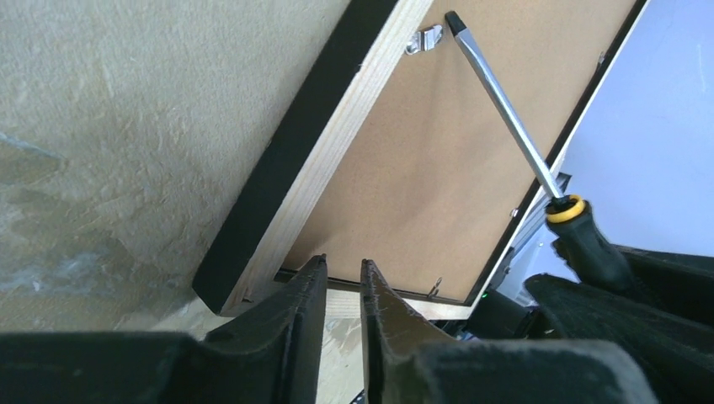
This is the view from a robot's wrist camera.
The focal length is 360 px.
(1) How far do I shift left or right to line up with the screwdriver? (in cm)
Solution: 11.6 cm right
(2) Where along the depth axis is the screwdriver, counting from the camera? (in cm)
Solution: 16.5 cm
